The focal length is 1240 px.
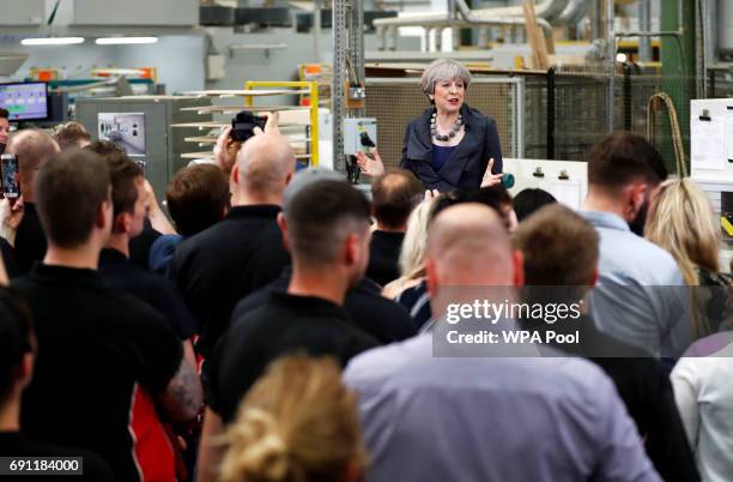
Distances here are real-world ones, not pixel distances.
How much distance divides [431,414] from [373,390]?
11 centimetres

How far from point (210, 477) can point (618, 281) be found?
1.21 m

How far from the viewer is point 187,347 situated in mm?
3262

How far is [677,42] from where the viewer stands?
1013 cm

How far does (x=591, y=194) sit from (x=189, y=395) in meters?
1.29

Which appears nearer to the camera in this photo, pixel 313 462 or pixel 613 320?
pixel 313 462

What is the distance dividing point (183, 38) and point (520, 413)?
14.1 metres

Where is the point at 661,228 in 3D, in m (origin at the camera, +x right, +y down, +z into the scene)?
(0.88, -0.04, 3.71)

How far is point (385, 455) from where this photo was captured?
2.14 meters

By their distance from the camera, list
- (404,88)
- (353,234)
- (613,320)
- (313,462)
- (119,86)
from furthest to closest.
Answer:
(119,86) → (404,88) → (613,320) → (353,234) → (313,462)

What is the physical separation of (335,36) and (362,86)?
13.1 inches

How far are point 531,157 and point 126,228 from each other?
6.19 metres

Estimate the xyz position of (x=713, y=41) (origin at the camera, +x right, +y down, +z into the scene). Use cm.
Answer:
(295, -170, 1056)

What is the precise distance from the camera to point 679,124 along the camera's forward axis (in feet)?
31.9

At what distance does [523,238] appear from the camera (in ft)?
8.87

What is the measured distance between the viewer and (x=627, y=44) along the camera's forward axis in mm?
16203

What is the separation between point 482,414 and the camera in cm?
211

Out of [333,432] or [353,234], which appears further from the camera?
[353,234]

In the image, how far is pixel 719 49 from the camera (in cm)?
1059

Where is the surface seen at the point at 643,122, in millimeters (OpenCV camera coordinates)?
(2174, -925, 9742)

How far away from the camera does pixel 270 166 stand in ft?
12.1

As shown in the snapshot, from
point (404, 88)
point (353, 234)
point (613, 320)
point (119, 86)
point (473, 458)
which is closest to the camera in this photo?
point (473, 458)
